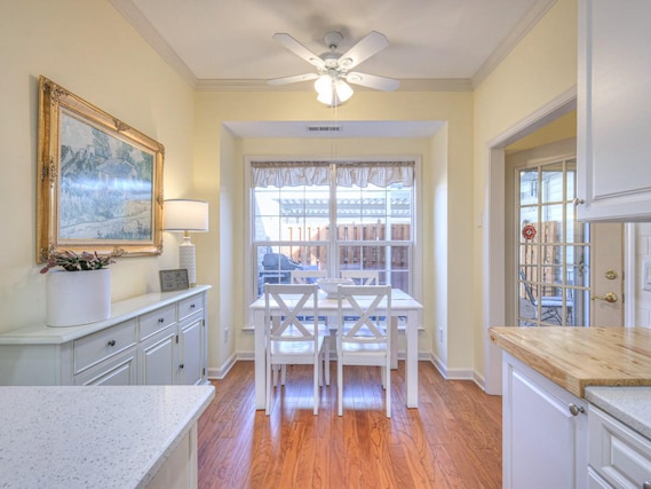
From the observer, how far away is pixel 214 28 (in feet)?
7.60

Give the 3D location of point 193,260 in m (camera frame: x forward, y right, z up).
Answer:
(2.69, -1.08, -0.13)

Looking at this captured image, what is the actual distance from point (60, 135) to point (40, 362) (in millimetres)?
1047

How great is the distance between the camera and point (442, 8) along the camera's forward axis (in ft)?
6.80

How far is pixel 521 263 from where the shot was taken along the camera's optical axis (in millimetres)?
2770

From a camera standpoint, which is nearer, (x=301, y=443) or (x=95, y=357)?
(x=95, y=357)

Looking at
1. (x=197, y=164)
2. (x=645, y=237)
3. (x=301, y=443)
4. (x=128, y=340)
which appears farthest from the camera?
(x=197, y=164)

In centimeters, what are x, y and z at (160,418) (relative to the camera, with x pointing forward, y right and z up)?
(74, -37, -39)

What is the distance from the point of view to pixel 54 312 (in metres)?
1.43

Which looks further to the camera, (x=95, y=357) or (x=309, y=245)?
(x=309, y=245)

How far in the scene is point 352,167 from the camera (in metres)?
3.57

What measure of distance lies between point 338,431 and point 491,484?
0.92 meters

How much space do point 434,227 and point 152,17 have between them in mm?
2952

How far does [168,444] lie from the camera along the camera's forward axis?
2.10 feet

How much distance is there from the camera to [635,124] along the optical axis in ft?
3.36

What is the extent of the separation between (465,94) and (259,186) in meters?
2.26

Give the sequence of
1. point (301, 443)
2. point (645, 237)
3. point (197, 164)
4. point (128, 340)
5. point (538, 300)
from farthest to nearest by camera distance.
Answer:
point (197, 164) → point (538, 300) → point (301, 443) → point (128, 340) → point (645, 237)

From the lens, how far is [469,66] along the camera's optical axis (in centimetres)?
276

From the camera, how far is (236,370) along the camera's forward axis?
3249 mm

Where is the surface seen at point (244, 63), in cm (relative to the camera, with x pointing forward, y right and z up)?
(276, -68, 153)

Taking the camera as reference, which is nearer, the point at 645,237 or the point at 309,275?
the point at 645,237

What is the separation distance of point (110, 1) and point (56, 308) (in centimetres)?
185

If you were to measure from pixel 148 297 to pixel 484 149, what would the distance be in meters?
2.85
